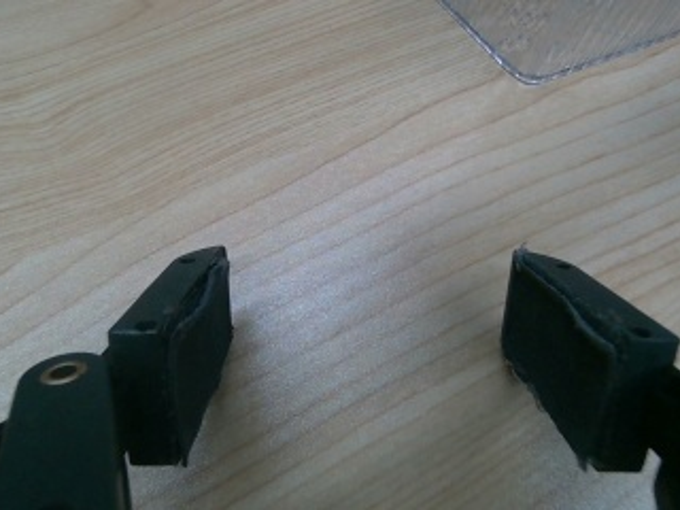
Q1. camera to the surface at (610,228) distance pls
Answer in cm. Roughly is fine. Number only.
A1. 13

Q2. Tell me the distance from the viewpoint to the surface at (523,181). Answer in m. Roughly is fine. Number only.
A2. 0.14

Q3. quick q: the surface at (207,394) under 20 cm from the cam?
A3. yes

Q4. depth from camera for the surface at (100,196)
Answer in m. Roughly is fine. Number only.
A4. 0.13

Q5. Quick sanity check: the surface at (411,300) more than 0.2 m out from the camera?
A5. no

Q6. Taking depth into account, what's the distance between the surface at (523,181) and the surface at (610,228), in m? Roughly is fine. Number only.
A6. 0.03

